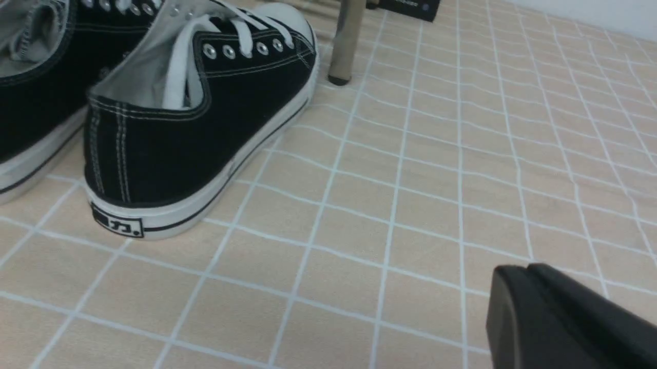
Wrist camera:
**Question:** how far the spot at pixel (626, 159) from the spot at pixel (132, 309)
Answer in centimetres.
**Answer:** Going straight from the spot at pixel (626, 159) to the spot at pixel (132, 309) covers 43.7 cm.

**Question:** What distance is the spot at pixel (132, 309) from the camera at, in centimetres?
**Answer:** In this image, the depth of the spot at pixel (132, 309) is roughly 22.9 cm.

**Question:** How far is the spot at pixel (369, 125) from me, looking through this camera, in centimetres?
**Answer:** From the viewpoint of this photo, the spot at pixel (369, 125) is 39.3 cm away.

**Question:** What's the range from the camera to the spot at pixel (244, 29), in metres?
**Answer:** Along the camera's viewing axis, the spot at pixel (244, 29) is 0.334 m out.

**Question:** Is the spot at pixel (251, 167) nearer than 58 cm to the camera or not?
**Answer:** yes

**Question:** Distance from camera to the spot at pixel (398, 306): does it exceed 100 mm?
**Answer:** yes

